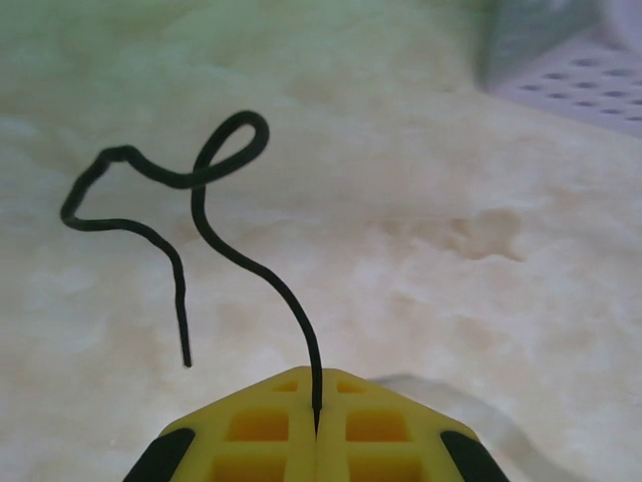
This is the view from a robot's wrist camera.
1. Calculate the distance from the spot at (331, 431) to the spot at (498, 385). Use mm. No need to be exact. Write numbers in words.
One hundred seventy-three millimetres
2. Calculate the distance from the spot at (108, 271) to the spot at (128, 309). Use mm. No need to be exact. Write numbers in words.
Nineteen millimetres
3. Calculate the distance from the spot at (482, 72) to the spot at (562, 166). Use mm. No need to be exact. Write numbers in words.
Sixty-six millimetres
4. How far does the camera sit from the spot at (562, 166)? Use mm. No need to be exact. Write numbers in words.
Two hundred nine millimetres
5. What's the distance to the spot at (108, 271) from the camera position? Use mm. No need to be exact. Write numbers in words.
One hundred seventy-two millimetres
